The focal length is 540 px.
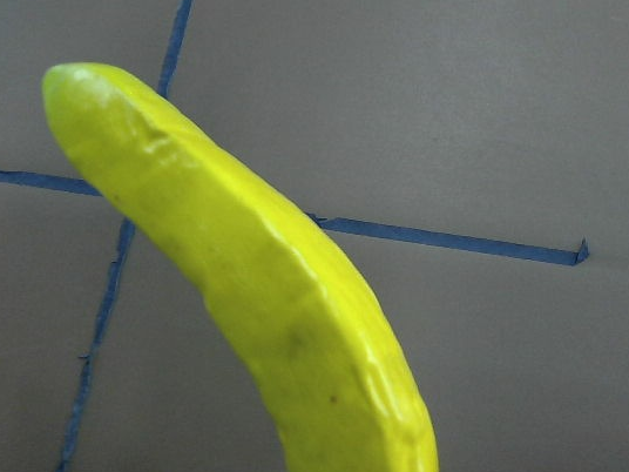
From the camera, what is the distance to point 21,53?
40.6cm

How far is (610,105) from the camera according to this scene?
0.402 m

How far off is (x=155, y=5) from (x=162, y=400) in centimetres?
29.6

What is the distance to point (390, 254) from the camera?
14.39 inches

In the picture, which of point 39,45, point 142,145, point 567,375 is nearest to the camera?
point 142,145

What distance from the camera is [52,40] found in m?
0.409

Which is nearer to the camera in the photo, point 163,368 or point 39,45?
point 163,368

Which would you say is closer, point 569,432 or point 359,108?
point 569,432

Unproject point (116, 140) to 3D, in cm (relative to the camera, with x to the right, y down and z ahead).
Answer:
(-6.8, -3.3, 18.4)

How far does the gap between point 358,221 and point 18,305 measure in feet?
0.754

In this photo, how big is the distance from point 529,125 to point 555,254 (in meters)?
0.097

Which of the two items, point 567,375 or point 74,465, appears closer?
point 74,465

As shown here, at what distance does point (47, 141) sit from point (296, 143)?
17.8cm

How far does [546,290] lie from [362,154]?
15.4cm

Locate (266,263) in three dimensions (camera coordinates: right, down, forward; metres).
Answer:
(-0.014, 0.008, 0.161)

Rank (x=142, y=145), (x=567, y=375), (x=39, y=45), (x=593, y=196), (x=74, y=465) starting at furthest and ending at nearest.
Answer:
(x=39, y=45)
(x=593, y=196)
(x=567, y=375)
(x=74, y=465)
(x=142, y=145)

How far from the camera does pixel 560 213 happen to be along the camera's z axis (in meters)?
0.376

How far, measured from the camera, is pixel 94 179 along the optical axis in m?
0.189

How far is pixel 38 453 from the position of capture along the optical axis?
325 millimetres

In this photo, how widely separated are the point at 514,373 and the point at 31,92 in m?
0.390

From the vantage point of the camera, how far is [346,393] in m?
0.148

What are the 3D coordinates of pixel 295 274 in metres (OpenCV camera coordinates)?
(-0.006, 0.011, 0.158)

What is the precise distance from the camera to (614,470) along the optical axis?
1.081ft
